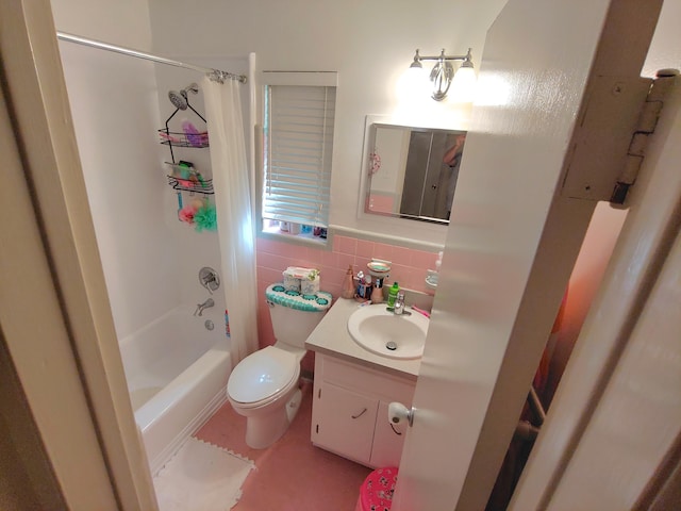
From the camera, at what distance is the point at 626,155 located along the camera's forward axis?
271 millimetres

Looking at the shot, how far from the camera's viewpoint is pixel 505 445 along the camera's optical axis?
396mm

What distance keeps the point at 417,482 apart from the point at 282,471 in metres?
1.15

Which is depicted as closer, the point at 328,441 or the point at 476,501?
the point at 476,501

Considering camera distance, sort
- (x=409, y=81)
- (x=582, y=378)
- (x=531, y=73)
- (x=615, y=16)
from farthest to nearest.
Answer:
(x=409, y=81) → (x=531, y=73) → (x=582, y=378) → (x=615, y=16)

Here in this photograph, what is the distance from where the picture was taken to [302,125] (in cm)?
173

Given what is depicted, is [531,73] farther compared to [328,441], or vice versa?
[328,441]

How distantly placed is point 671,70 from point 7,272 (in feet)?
2.02

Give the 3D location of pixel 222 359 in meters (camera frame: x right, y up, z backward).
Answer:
(-0.78, -0.69, -1.97)

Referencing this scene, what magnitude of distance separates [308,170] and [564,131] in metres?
1.61

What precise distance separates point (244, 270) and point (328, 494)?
1.33 meters

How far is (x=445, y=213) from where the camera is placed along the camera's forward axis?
61.1 inches

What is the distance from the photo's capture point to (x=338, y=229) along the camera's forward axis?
1.78 meters

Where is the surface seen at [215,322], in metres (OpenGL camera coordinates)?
(-1.00, -0.53, -2.37)

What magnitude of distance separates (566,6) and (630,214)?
0.79 feet

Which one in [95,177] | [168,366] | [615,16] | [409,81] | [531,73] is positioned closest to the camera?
[615,16]

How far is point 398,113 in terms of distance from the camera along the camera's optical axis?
1497mm

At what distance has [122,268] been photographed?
2.07m

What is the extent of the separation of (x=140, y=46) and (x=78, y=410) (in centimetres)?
230

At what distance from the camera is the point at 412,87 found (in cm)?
142

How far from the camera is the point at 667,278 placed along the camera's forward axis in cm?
22

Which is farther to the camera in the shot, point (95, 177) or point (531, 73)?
point (95, 177)

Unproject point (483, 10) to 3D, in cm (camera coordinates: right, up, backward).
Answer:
(61, 104, -126)
